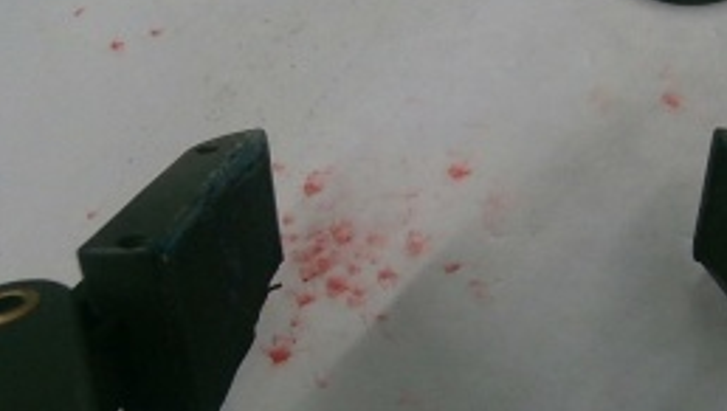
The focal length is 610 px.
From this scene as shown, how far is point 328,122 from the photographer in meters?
0.144

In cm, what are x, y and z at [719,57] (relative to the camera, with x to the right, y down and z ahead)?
(7.3, -3.1, 11.7)

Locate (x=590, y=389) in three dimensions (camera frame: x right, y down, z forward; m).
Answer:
(0.038, 0.031, 0.099)

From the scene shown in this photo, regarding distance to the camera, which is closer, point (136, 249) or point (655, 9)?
point (136, 249)

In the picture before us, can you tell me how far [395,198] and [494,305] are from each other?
0.104 ft

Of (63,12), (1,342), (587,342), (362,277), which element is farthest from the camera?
(63,12)

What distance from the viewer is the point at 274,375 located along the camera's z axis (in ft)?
0.397

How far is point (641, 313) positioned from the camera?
10.1cm

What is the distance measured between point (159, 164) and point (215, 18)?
0.046m

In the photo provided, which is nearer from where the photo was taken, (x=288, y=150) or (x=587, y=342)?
(x=587, y=342)

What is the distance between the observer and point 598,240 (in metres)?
0.110

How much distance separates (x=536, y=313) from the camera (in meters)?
0.108

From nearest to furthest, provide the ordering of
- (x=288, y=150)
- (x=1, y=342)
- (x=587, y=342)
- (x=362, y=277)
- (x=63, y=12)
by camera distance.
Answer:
(x=1, y=342) → (x=587, y=342) → (x=362, y=277) → (x=288, y=150) → (x=63, y=12)

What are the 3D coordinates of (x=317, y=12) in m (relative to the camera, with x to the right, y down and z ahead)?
(-0.011, -0.050, 0.162)

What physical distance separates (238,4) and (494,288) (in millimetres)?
110

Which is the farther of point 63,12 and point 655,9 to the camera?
point 63,12

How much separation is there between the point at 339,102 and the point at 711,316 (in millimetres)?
92

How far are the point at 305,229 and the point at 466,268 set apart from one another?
0.037 m

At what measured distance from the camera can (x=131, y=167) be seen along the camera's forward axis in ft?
0.522

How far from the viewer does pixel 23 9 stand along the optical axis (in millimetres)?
206

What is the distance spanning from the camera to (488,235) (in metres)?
0.118

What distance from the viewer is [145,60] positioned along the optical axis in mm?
176

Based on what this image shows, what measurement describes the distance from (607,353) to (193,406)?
6.6 centimetres
